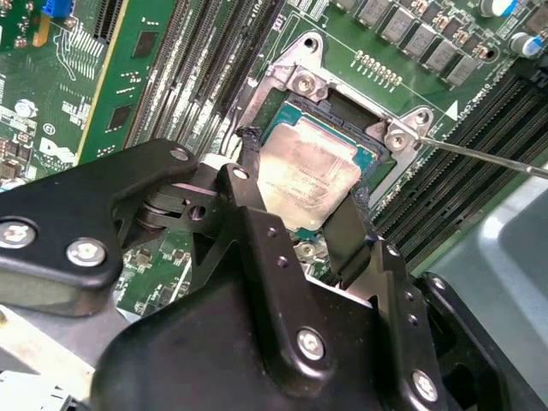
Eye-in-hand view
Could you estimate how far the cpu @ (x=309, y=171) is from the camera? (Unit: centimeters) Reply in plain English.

Looking through the camera, the cpu @ (x=309, y=171) is about 14.3 centimetres away.

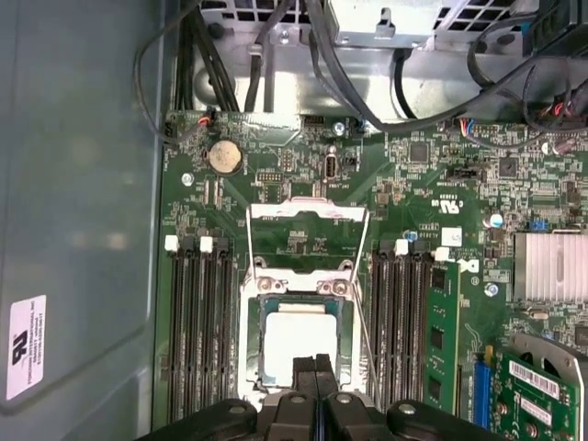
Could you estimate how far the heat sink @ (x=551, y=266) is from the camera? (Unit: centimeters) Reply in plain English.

Looking through the camera, the heat sink @ (x=551, y=266) is about 22.2 centimetres away.

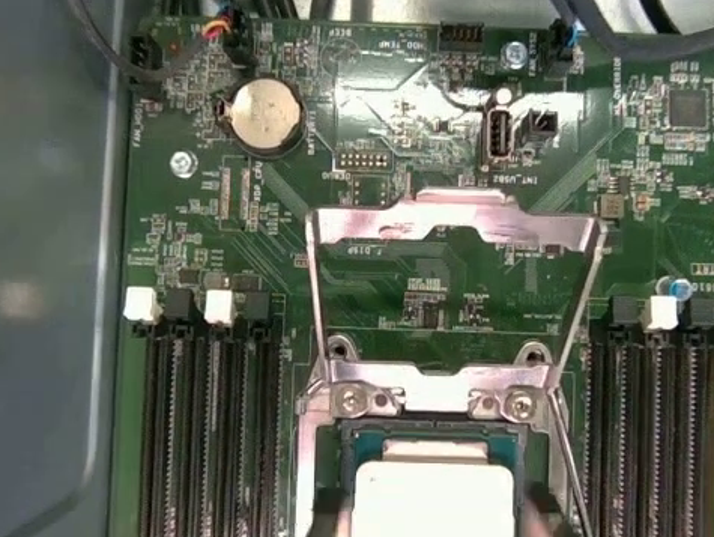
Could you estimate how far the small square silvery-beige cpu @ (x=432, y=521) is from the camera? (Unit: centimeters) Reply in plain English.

Looking through the camera, the small square silvery-beige cpu @ (x=432, y=521) is about 15.8 centimetres away.

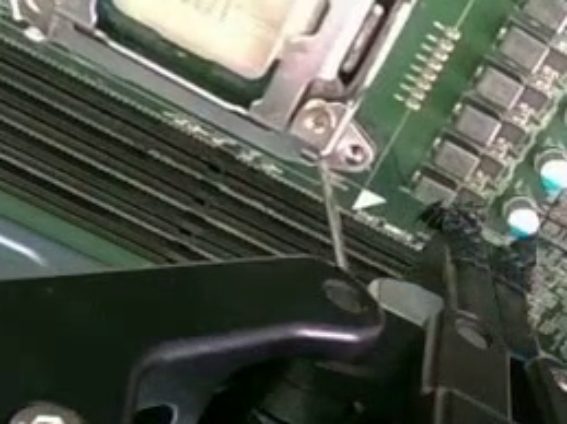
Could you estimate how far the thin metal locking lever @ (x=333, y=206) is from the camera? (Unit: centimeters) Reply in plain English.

Looking through the camera, the thin metal locking lever @ (x=333, y=206) is about 22.5 centimetres away.

